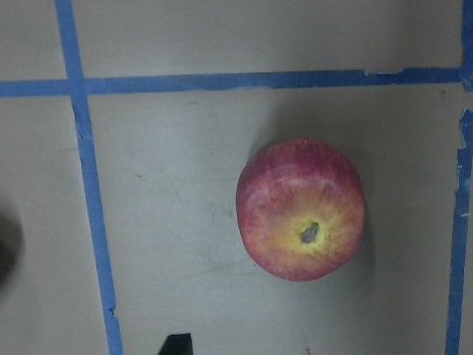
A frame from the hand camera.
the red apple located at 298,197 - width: 67 mm.
